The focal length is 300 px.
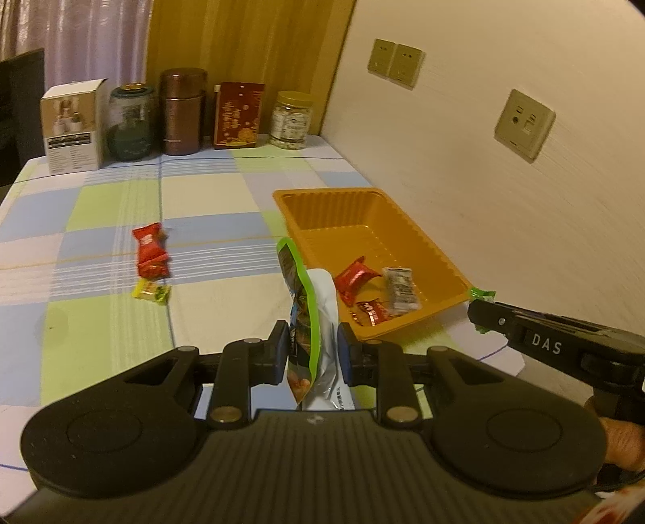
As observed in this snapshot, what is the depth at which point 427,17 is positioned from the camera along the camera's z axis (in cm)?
43.3

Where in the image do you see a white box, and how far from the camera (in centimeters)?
[73, 125], 42.3 centimeters

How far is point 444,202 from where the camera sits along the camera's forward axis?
517 millimetres

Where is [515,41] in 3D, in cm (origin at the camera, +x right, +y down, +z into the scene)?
(31.8, -33.5, 29.8)

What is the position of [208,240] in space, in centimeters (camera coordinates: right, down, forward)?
(-16.1, -2.2, 44.1)

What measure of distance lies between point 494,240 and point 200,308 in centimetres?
45.4

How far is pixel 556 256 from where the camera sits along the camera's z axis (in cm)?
33.2

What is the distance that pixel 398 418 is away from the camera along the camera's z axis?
2.31 inches

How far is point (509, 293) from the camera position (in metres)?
0.413

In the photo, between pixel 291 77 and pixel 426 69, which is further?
pixel 291 77

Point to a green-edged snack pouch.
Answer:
(311, 319)

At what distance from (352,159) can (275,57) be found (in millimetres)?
339

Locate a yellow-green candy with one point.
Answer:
(151, 291)

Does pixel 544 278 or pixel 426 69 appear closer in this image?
pixel 544 278

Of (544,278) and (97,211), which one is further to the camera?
(97,211)

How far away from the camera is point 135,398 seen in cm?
5.8

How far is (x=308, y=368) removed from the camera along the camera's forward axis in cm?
12.7

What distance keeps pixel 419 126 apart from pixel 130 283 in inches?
22.59

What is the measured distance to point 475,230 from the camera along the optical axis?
463 mm

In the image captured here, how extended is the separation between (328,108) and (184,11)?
49.8 centimetres

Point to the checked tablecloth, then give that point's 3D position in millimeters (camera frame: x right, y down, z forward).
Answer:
(101,323), at (-257, 83, 291)
